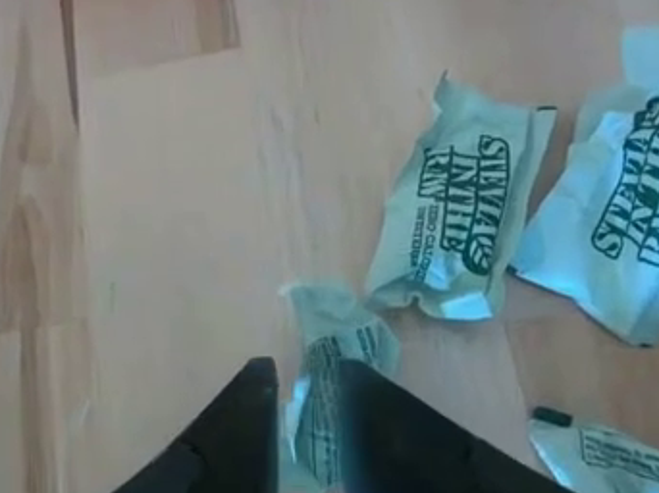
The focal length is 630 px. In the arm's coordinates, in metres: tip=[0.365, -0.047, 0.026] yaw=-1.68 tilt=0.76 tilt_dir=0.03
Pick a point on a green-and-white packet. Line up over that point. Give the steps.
Green-and-white packet: pixel (345, 332)
Spot straight below the gripper: (312, 406)
Error right in the picture ~ 0.007 m
Error up in the picture ~ 0.015 m
Picture right, in the arm's axes = (cos(yaw), sin(yaw)) = (cos(-1.68), sin(-1.68)) = (-0.109, -0.994)
Picture up, in the arm's axes = (-sin(yaw), cos(yaw)) = (0.994, -0.109)
Move = error right * picture right + error up * picture up = 0.007 * (-0.109, -0.994) + 0.015 * (0.994, -0.109) = (0.014, -0.009) m
New position = tip + move = (0.365, -0.047) + (0.014, -0.009) = (0.379, -0.056) m
Distance to move = sqrt(0.014**2 + (-0.009)**2) = 0.017 m
Lined up before moving (within 0.02 m)? 0.017 < 0.02, so yes
